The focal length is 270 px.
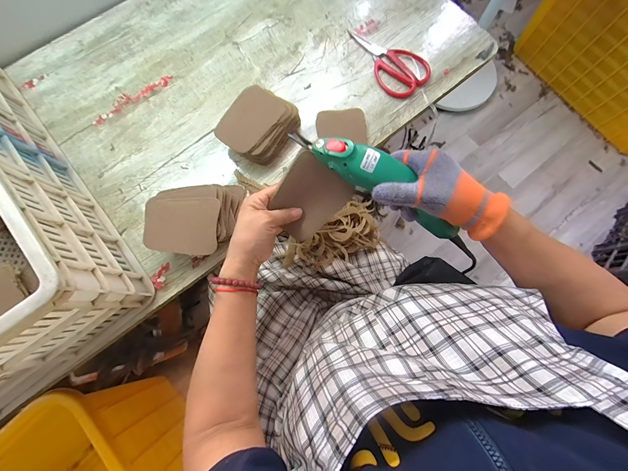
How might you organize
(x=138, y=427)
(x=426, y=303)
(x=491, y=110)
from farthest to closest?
(x=491, y=110), (x=138, y=427), (x=426, y=303)

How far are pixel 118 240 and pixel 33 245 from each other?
0.619 ft

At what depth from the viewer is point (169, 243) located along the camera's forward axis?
0.395 metres

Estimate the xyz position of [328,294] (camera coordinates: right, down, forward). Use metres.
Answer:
(0.026, 0.111, 0.502)

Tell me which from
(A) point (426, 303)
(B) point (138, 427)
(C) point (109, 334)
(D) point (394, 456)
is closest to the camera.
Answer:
(D) point (394, 456)

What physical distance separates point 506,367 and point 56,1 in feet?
3.231

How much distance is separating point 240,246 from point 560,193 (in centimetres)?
128.8

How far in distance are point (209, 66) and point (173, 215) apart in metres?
0.350

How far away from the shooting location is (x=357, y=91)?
0.530m

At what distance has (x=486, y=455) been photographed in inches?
6.02

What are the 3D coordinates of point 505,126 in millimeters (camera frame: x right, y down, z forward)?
(790, -451, 1108)

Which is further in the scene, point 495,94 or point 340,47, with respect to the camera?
point 495,94

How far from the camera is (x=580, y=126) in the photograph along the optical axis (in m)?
1.121

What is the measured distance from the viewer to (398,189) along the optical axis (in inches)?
11.31

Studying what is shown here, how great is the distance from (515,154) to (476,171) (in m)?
0.160

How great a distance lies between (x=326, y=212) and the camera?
14.93 inches

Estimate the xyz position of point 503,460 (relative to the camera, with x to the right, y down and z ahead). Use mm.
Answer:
(105, 125, 150)

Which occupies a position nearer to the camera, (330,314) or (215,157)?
(330,314)

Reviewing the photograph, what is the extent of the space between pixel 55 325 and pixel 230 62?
0.533 meters

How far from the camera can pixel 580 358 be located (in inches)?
7.91

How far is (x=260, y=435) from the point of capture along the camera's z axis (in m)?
0.306

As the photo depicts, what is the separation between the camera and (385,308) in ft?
0.930

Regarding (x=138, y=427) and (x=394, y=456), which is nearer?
(x=394, y=456)
